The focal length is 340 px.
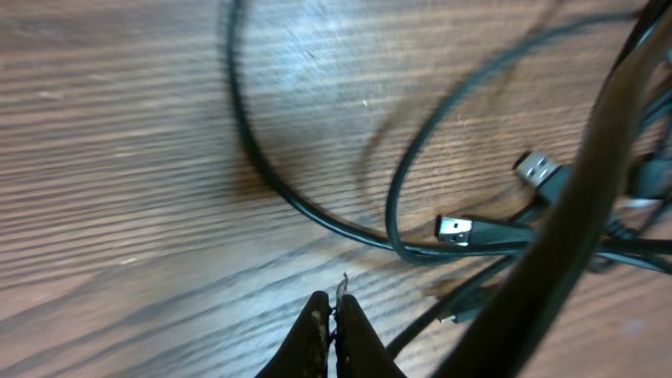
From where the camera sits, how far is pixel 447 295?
6.24 inches

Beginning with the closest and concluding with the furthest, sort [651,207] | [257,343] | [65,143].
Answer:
[65,143] < [257,343] < [651,207]

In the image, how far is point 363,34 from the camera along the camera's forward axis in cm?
13.1

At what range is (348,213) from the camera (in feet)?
0.468

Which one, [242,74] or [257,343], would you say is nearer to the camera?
[242,74]

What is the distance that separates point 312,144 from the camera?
135 millimetres

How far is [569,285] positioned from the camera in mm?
168

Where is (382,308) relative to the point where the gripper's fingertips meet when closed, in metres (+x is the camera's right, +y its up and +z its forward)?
(0.022, -0.020, 0.059)

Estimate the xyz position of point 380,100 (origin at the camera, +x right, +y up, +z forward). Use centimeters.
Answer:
(1.7, 3.6, 13.6)

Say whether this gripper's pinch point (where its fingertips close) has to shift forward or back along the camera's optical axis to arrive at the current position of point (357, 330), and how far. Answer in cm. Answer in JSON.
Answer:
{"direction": "back", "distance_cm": 2.5}

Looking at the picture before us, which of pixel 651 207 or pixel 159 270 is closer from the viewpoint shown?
pixel 159 270

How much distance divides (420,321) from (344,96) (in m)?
0.106

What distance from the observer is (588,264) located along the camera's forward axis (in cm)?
16.5

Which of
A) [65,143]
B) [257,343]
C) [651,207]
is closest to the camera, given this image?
[65,143]

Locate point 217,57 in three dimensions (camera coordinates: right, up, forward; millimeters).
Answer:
(-43, 48, 123)

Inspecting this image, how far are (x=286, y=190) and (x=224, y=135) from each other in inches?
1.23

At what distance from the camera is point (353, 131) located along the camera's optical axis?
0.137m

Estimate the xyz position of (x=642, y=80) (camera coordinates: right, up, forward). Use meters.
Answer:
(0.136, 0.049, 0.151)

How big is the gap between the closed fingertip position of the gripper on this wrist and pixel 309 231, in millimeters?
50

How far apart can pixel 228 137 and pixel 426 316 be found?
117mm

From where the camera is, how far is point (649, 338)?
0.187 m

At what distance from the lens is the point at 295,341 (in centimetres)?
6.5

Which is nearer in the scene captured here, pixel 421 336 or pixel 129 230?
pixel 129 230

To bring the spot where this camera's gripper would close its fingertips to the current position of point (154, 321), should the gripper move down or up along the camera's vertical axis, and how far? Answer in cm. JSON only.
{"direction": "down", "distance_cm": 2.0}

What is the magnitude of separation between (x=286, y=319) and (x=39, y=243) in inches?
3.83

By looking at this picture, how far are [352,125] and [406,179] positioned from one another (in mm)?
33

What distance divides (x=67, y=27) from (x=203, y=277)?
100 mm
